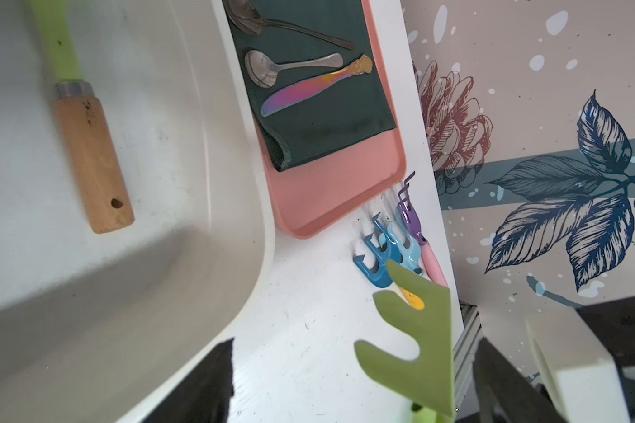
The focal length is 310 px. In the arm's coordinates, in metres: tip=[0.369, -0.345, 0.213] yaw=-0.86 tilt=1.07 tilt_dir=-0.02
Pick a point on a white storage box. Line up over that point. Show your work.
White storage box: pixel (250, 179)
Going straight down, the gripper lands at: (145, 304)
Offset right in the picture ≈ 0.032 m
Offset up in the picture ≈ 0.078 m
Picture right, in the arm's axes = (cos(yaw), sin(yaw)) = (cos(-0.86), sin(-0.86)) = (0.652, -0.758)
Picture up, in the arm's axes = (-sin(yaw), cos(yaw)) = (0.758, 0.652)
Move = offset right × picture right + offset up × picture up = 0.032 × (0.652, -0.758) + 0.078 × (0.758, 0.652) = (0.080, 0.027) m
Target = tip + move = (0.369, -0.345) + (0.080, 0.027) = (0.449, -0.318) m
Length of the move = √(0.080² + 0.027²) = 0.084 m
Lined up already (within 0.02 m)? 0.084 ≥ 0.02, so no
